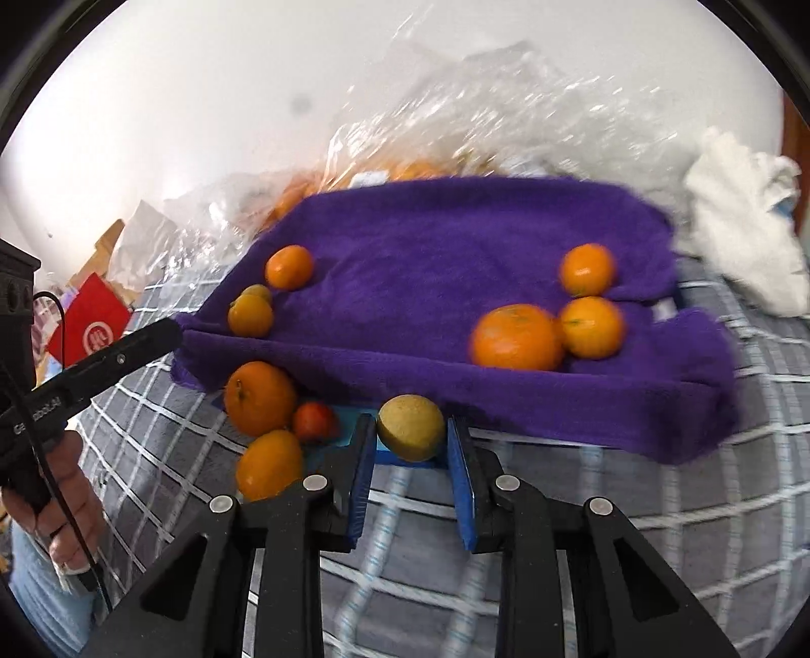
(1) Would the yellow-green fruit at (409, 423) make it through a 1 cm-wide passage?
A. No B. Yes
Solution: A.
(2) Depth of the purple cloth at (411, 261) from the viewer?
A. 23 cm B. 7 cm C. 44 cm D. 12 cm
Solution: A.
